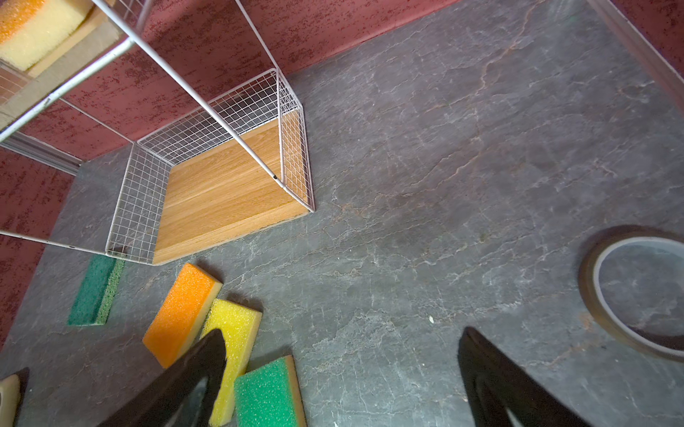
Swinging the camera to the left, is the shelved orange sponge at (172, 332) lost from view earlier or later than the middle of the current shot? later
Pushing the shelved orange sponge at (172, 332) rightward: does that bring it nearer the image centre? yes
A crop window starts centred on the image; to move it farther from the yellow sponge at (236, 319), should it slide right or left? right
